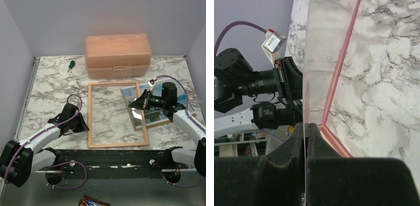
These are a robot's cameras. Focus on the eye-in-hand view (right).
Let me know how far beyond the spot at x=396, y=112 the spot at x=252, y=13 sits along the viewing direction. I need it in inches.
15.4
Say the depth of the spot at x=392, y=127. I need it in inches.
10.7
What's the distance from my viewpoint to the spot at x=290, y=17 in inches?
28.3
